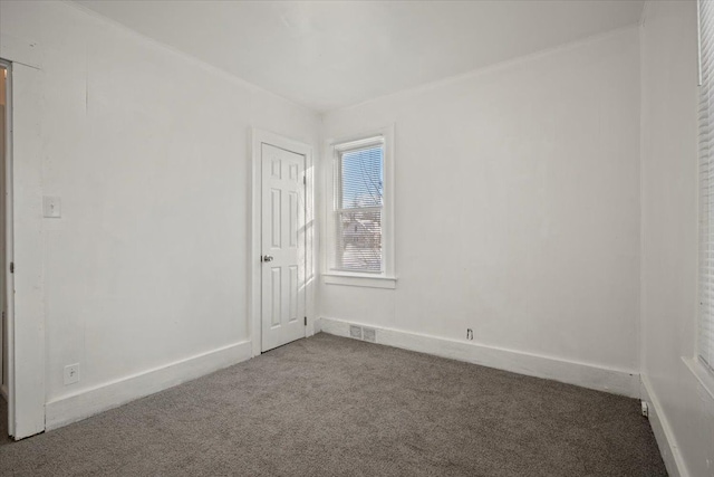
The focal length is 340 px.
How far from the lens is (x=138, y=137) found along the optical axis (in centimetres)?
268

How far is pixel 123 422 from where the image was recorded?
227 cm

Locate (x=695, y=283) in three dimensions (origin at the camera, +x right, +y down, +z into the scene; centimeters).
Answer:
(139, 18, 142)

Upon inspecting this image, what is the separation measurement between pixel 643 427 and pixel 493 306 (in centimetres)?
129

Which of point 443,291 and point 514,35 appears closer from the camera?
point 514,35

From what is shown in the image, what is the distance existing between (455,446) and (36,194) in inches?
116

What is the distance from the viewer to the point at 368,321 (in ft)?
13.1

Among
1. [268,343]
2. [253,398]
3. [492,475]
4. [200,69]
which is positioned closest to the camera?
[492,475]

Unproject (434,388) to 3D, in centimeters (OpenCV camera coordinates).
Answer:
(62, 119, 275)

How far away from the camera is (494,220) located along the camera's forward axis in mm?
3203

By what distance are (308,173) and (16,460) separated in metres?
3.33

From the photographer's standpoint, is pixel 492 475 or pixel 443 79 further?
pixel 443 79

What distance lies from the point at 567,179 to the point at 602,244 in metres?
0.59

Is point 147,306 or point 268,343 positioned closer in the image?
point 147,306

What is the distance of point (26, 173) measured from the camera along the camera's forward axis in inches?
82.9

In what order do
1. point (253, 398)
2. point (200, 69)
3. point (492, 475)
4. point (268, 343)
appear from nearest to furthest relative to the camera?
point (492, 475)
point (253, 398)
point (200, 69)
point (268, 343)

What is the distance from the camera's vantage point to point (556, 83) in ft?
9.55

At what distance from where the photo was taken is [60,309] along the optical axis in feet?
7.43

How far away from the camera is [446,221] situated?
11.4ft

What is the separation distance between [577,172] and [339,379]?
8.56 ft

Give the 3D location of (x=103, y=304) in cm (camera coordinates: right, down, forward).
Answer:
(-182, 47, 247)

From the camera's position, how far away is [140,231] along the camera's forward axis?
2.69 metres

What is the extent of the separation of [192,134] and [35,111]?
1.06m
